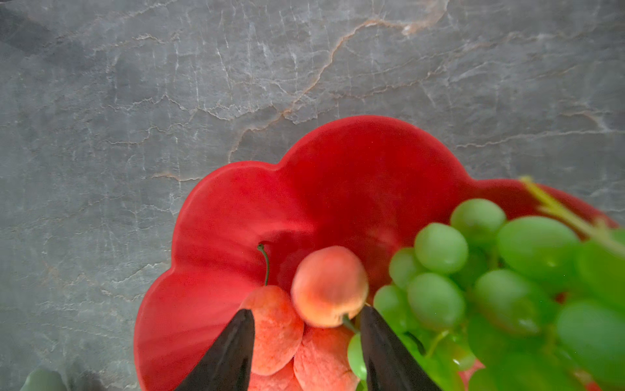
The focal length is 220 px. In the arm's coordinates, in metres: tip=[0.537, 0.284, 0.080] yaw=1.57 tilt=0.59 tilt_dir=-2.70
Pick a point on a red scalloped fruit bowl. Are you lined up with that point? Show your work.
Red scalloped fruit bowl: at (368, 180)
Spot straight below the gripper: (319, 299)
Gap right in the image ≈ 0.025 m
Gap up in the image ≈ 0.061 m
Image right, in the arm's axes = (cos(yaw), sin(yaw)) = (cos(1.57), sin(1.57)) = (0.001, 1.000)
Image up, in the arm's axes = (-sin(yaw), cos(yaw)) = (-1.000, 0.001)
Move = gap right * image right + gap up * image up = 0.025 * (0.001, 1.000) + 0.061 * (-1.000, 0.001) = (-0.061, 0.025) m
Goal = tip + move = (0.537, 0.284) + (-0.061, 0.025) = (0.476, 0.309) m
Length of the move = sqrt((-0.061)^2 + 0.025^2) = 0.066 m
Lined up (within 0.02 m)? 0.066 >= 0.02, so no
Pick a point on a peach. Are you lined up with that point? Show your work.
Peach: at (278, 323)
Spot straight below the gripper: (319, 299)
Gap right in the image ≈ -0.021 m
Gap up in the image ≈ -0.012 m
Image right, in the arm's axes = (cos(yaw), sin(yaw)) = (cos(1.57), sin(1.57)) = (0.001, 1.000)
Image up, in the arm's axes = (-sin(yaw), cos(yaw)) = (-1.000, 0.001)
Move = gap right * image right + gap up * image up = -0.021 * (0.001, 1.000) + (-0.012) * (-1.000, 0.001) = (0.012, -0.021) m
Goal = tip + move = (0.537, 0.284) + (0.012, -0.021) = (0.549, 0.263) m
Length of the move = sqrt(0.012^2 + (-0.021)^2) = 0.024 m
Lined up (within 0.02 m)? 0.024 >= 0.02, so no
